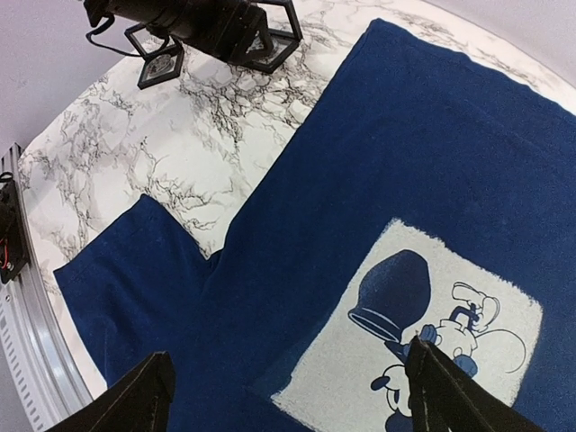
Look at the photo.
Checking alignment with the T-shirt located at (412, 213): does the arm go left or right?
right
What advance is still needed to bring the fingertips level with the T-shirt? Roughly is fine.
17 centimeters
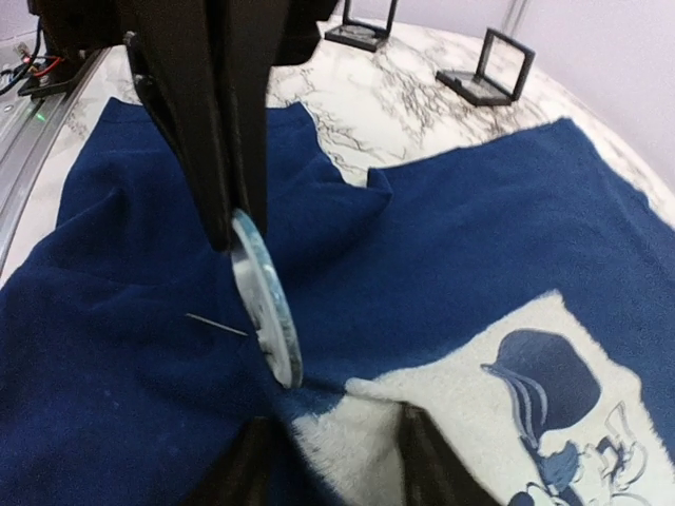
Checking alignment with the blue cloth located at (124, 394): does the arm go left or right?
left
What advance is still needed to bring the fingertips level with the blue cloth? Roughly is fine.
2 centimeters
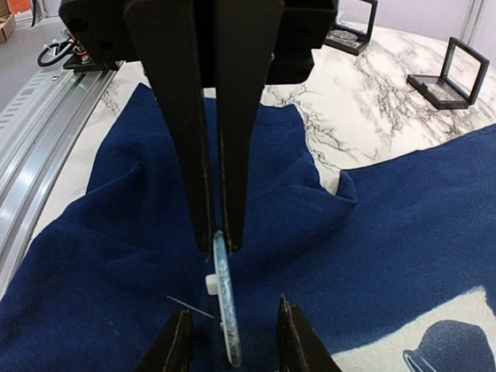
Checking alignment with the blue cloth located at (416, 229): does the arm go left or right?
right
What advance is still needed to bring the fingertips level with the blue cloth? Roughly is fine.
8 centimeters
